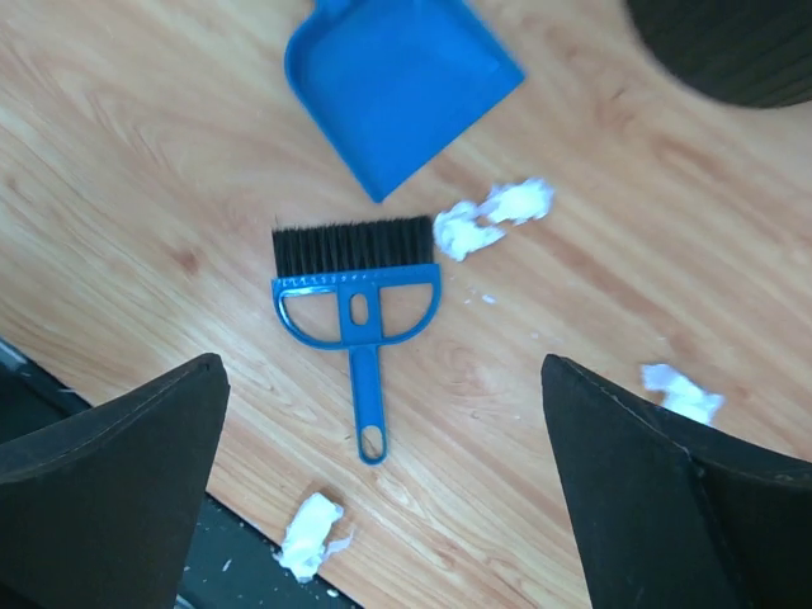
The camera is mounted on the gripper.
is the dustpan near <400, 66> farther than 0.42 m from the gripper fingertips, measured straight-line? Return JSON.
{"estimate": false}

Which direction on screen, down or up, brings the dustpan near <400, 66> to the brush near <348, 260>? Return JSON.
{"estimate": "down"}

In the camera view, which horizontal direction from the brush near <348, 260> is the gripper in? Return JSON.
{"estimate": "right"}

